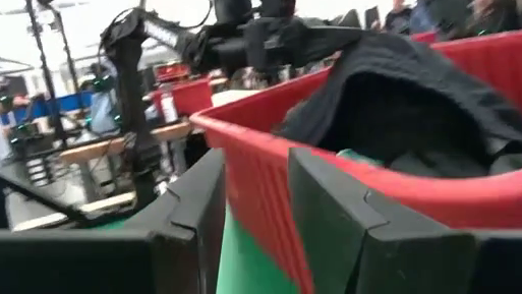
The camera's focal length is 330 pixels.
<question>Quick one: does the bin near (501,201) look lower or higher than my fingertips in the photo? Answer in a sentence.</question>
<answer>In the photo, the bin near (501,201) appears lower than the fingertips.</answer>
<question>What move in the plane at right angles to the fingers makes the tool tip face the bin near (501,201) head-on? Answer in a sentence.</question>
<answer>To center the bin near (501,201) on the tool axis, the gripper moves 4.2 inches to the right and 1.1 inches down.</answer>
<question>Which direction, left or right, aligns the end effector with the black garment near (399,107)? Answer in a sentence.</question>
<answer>Relative to the end effector, the black garment near (399,107) falls on the right.</answer>
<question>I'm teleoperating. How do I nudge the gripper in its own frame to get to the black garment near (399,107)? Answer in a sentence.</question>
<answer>Shift 7.8 inches to the right, 3.0 inches down and 10.6 inches forward.</answer>
